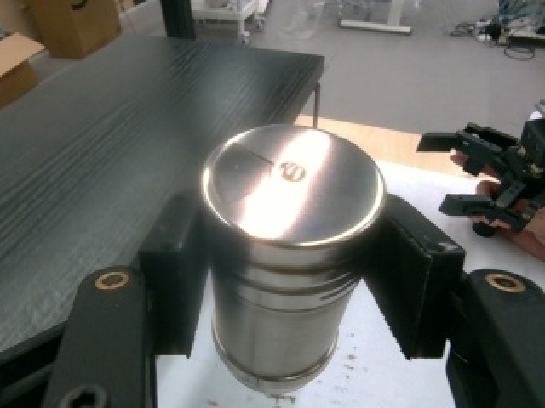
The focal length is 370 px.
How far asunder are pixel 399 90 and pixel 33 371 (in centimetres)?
219.3

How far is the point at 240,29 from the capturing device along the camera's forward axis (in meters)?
2.40

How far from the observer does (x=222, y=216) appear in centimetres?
6.5

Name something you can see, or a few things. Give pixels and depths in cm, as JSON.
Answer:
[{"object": "can", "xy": [286, 255], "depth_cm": 6.3}]

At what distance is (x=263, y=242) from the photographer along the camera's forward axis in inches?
2.44

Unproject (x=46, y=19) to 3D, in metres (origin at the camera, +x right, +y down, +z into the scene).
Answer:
(-1.363, -1.118, 2.131)

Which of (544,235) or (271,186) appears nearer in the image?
(271,186)

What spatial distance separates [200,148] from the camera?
8.53 inches

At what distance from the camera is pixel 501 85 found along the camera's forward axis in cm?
208.5

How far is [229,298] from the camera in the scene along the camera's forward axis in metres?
0.08

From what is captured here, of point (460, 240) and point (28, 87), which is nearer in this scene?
point (460, 240)

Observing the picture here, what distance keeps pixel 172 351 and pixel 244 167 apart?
41 millimetres

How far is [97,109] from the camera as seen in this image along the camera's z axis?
0.25 metres

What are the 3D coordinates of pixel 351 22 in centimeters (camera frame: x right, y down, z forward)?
(55.6, -128.3, 265.0)

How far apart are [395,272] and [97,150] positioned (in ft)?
0.63

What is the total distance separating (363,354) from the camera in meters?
0.35

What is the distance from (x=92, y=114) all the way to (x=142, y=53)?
9.9cm

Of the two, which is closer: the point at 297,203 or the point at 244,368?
the point at 297,203
